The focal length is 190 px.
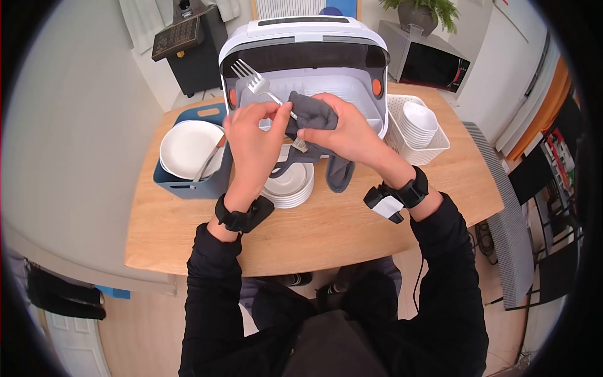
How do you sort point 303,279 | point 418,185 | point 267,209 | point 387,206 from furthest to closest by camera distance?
point 303,279
point 267,209
point 387,206
point 418,185

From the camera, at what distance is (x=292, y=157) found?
29.3 centimetres

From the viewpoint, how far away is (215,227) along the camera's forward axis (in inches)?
10.81

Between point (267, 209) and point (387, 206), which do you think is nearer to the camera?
point (387, 206)

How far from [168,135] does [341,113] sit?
1.364ft

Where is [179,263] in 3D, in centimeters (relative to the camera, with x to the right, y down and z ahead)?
(-26.5, 18.6, 36.1)

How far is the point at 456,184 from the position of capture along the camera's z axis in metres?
0.402

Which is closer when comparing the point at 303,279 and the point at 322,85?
the point at 322,85

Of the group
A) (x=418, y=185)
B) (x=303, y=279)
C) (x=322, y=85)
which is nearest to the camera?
(x=418, y=185)

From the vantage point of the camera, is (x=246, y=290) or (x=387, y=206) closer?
(x=387, y=206)

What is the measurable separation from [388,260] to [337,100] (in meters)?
0.659

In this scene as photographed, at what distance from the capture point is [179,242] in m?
0.377

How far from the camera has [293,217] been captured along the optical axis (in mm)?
399

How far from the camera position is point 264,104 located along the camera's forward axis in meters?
0.246

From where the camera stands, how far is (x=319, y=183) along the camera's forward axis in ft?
1.407

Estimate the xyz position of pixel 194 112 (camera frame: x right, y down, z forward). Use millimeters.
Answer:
(-289, -207, 478)

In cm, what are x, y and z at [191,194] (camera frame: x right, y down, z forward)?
(-21.9, 2.4, 36.8)

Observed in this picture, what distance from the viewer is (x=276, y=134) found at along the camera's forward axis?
246 millimetres

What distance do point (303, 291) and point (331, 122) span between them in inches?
40.76

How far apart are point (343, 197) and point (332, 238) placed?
93 mm

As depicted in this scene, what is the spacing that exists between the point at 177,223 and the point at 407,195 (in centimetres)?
47.1

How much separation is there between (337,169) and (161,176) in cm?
37.4

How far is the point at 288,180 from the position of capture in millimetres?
366
